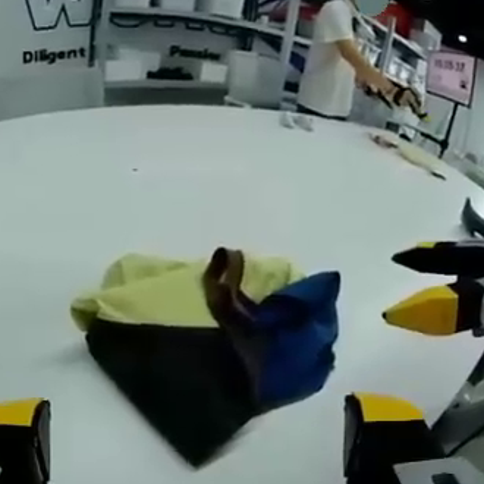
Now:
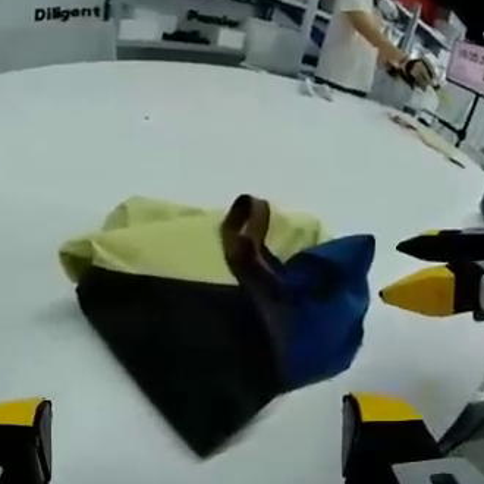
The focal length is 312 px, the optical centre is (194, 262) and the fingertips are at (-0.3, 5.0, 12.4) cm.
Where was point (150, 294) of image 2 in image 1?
[146, 339]
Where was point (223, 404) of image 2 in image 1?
[207, 426]
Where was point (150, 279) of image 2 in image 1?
[145, 327]
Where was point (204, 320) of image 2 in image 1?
[191, 358]
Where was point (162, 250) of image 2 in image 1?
[153, 301]
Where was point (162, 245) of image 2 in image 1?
[153, 297]
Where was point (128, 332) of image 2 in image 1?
[129, 370]
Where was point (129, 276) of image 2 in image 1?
[128, 325]
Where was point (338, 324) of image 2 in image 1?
[307, 352]
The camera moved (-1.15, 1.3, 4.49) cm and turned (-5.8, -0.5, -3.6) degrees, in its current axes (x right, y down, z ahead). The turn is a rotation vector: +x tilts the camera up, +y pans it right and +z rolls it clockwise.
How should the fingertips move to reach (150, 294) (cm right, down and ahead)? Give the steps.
Match in image 1: (146, 339)
Lens distortion: small
Without the rotation = (146, 339) rotated by (5.8, 0.5, 3.6) degrees = (146, 303)
Disparity in y = 303 - 294 = 9 px, too small to triangulate
Depth by eye: about 20.2 cm
Right of the camera = (x - centre x) * depth / focal length = (150 - 194) * 20.2 / 312 = -2.8 cm
Down from the camera = (y - centre y) * depth / focal length = (294 - 262) * 20.2 / 312 = 2.1 cm
From the fingertips = (right, down, depth) - fingertips = (-2.8, 2.1, 20.2) - (-0.3, 5.0, 12.4) = (-2.5, -2.9, 7.8) cm
Would the fingertips close on that exact spot? no
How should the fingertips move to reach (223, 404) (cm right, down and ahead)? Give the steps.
Match in image 1: (207, 426)
Lens distortion: significant, but it mostly cancels in the depth
Without the rotation = (207, 426) rotated by (5.8, 0.5, 3.6) degrees = (200, 388)
Disparity in x = 200 - 223 = -23 px
Pixels from centre = 200 - 194 = 6 px
Depth = (focal length * move right - pixels from centre * move ahead) / disparity = (312 * (-1.15) - 6 * 4.49) / (-23) = (-358.8 - 26.94) / (-23) = -385.74 / (-23) = 16.8 cm
Right of the camera: about 1.7 cm
Down from the camera: about 8.3 cm
From the fingertips = (right, down, depth) - fingertips = (1.7, 8.3, 16.8) - (-0.3, 5.0, 12.4) = (2.0, 3.3, 4.4) cm
Would the fingertips close on that exact spot? no
